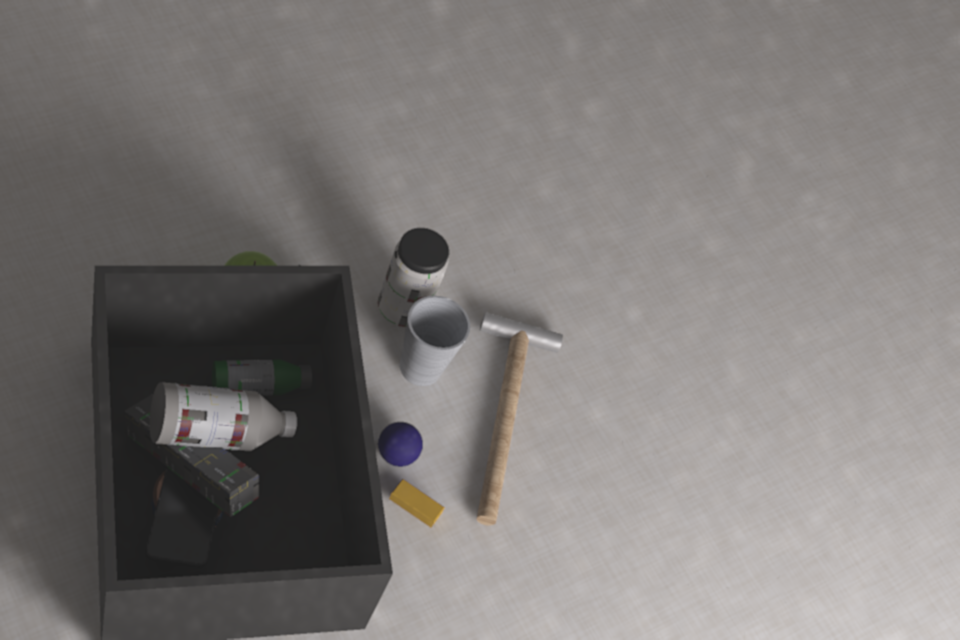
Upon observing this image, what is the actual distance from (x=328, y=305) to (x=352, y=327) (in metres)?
0.106

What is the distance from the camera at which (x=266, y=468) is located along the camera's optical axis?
1.776m

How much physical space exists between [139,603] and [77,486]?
0.808ft

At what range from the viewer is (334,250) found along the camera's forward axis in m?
1.978

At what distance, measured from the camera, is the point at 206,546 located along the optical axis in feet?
5.382

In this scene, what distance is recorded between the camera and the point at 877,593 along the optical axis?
6.228 ft

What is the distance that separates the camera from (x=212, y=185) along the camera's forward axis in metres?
1.986

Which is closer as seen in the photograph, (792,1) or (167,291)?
(167,291)

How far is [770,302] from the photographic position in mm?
2119

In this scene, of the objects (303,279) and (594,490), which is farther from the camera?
(594,490)

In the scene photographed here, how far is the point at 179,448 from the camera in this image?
5.461 feet

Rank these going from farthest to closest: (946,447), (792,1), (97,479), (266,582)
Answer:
(792,1)
(946,447)
(97,479)
(266,582)

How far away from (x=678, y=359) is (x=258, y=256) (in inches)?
23.66

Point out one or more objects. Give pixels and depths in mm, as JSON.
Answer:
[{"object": "hammer", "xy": [508, 402], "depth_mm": 1886}, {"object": "cup", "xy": [435, 330], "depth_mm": 1888}]

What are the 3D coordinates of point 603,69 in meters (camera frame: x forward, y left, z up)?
(2.291, -0.195, 0.396)

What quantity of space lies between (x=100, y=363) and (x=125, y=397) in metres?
0.177

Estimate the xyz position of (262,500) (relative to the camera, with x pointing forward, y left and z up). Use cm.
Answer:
(175.2, 26.3, -21.8)

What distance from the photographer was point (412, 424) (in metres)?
1.863
